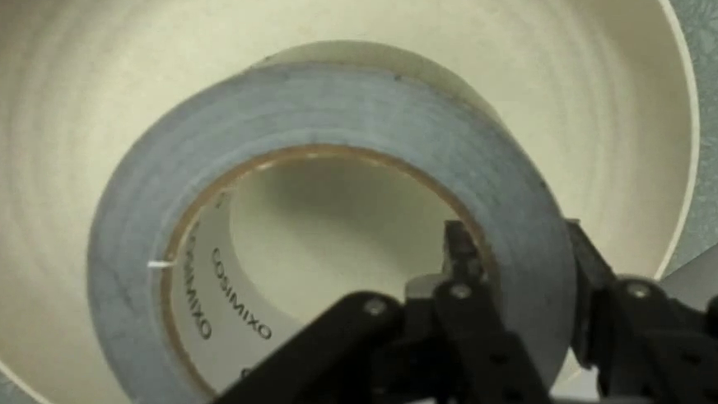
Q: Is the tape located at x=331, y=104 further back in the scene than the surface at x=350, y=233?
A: no
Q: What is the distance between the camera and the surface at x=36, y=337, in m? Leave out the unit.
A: 0.223
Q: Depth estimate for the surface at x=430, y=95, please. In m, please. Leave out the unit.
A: 0.133
